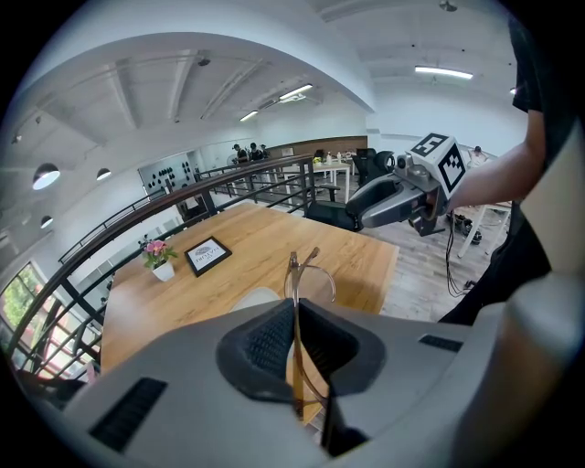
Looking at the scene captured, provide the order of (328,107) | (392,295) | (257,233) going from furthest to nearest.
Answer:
(328,107) > (392,295) > (257,233)

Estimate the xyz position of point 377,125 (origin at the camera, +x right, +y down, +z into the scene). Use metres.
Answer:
(2.449, -3.123, 3.089)

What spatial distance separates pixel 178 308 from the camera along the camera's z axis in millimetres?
298

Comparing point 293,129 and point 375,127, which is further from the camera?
point 293,129

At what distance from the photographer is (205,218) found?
35.62 inches

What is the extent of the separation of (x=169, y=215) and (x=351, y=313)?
17.757 ft

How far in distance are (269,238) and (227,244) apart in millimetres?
182

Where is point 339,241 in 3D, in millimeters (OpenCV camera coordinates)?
(166, 36, 482)

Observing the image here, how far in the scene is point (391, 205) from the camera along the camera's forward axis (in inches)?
6.54

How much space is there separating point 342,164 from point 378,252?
2.347 metres

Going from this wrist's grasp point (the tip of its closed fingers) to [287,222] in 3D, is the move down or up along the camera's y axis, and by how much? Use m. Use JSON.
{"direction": "up", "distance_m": 0.097}

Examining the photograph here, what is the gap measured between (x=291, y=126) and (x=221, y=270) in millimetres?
5988

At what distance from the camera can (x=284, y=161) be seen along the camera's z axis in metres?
1.292

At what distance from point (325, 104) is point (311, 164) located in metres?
4.041

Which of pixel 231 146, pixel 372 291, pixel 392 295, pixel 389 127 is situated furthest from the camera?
pixel 231 146

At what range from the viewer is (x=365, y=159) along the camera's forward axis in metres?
1.816

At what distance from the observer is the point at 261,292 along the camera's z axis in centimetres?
29.2

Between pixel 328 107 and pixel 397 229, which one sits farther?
pixel 328 107

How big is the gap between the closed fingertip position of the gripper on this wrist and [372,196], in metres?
0.217

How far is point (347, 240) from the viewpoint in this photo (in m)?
0.479

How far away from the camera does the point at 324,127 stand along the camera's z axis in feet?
13.345

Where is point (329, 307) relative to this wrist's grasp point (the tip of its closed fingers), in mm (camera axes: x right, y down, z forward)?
(18, 1, -20)

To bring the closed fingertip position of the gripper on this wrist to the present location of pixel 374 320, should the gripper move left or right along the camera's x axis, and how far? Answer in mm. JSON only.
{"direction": "right", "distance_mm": 36}

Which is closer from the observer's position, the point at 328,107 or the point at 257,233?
the point at 257,233

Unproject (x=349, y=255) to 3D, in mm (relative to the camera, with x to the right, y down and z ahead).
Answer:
(178, 75, 418)

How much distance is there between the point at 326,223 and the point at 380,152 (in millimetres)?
861

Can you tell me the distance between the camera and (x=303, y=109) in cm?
402.2
